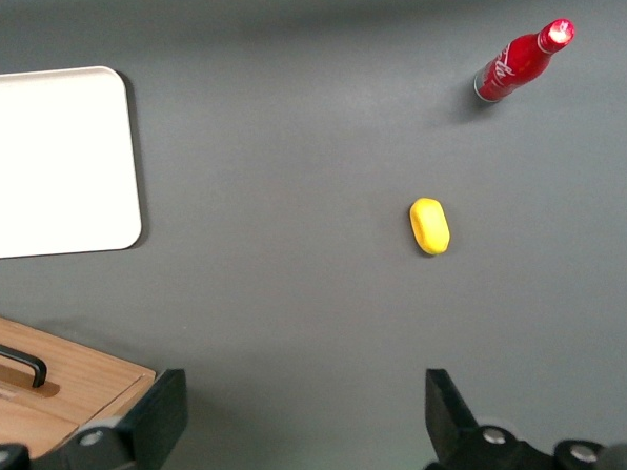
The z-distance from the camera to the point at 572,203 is 0.585 meters.
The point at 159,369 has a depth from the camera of 0.626 meters.
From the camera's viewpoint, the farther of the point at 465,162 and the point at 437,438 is the point at 465,162.
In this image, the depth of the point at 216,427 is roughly 0.631 meters.
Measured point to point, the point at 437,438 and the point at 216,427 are 0.596 meters apart.
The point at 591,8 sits 0.562 meters from the camera.
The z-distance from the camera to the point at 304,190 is 0.599 meters.
